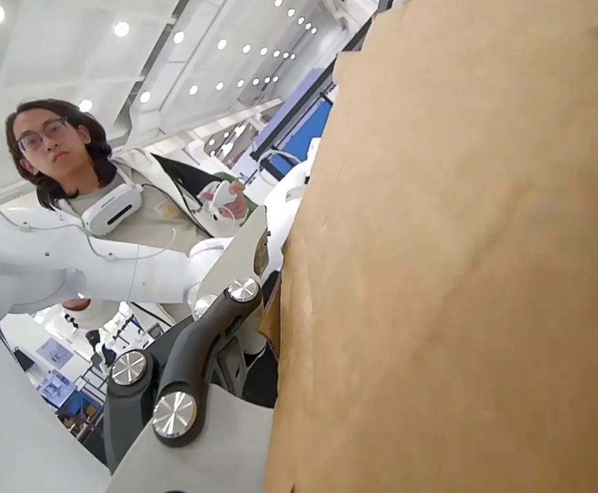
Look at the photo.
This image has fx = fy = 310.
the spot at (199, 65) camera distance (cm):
466
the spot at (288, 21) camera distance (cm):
449
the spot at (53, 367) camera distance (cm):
353
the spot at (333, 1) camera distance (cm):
442
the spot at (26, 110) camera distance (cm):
69
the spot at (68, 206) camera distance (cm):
73
